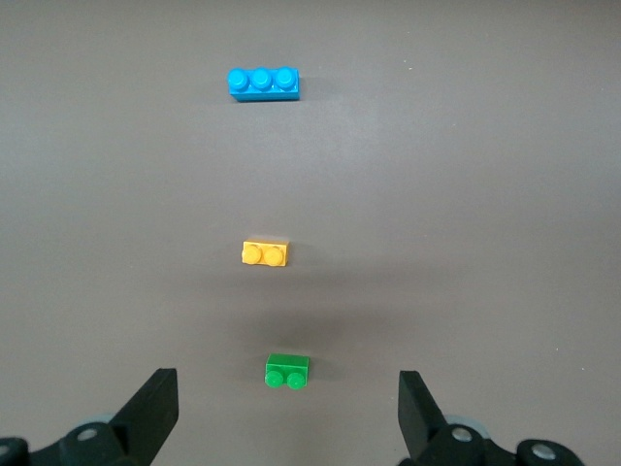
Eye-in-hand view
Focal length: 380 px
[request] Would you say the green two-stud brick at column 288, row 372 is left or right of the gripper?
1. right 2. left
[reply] 2.
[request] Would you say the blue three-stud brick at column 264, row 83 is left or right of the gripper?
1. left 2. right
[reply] 1.
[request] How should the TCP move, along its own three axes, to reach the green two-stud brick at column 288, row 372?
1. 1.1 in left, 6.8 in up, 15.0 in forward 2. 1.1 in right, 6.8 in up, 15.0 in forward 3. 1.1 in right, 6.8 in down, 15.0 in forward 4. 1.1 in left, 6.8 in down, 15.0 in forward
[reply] 4.
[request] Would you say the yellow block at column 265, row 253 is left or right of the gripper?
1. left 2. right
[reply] 1.
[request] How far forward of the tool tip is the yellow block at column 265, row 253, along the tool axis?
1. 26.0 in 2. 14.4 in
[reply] 2.
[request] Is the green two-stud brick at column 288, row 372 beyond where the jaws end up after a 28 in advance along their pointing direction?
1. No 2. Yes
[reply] 1.
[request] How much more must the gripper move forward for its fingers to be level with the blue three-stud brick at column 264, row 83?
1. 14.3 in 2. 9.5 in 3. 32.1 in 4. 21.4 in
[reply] 1.
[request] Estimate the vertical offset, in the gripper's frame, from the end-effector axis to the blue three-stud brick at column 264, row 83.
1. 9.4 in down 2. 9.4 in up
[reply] 2.
